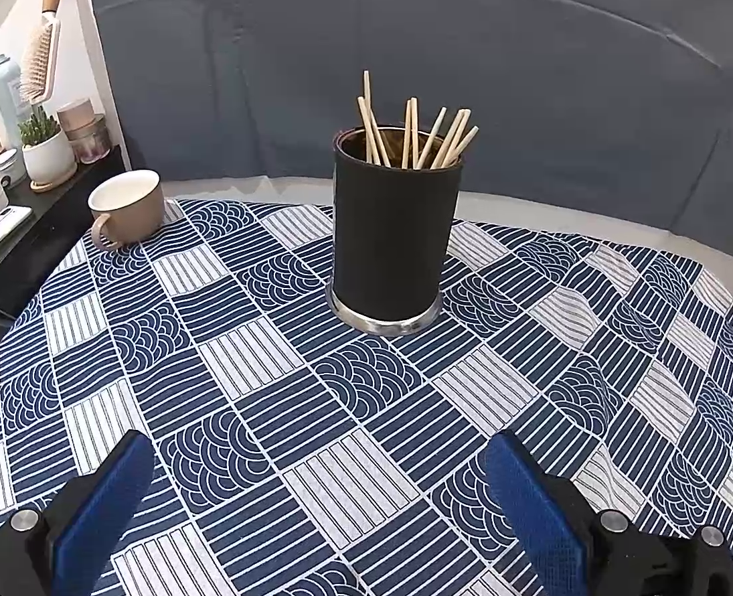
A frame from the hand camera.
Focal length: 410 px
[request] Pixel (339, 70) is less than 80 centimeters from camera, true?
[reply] yes
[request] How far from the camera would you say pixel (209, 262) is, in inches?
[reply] 17.8
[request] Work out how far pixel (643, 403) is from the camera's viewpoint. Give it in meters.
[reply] 0.339
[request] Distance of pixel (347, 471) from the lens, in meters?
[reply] 0.287
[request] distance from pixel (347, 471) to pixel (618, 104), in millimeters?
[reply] 567
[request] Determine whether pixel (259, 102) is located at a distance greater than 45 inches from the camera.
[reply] no
